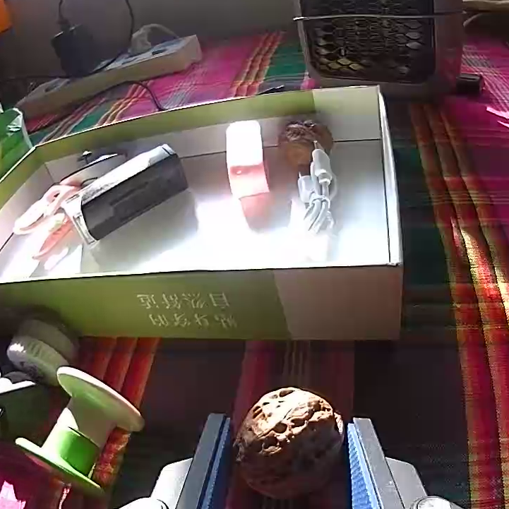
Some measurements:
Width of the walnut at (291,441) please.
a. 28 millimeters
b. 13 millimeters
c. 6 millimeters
a
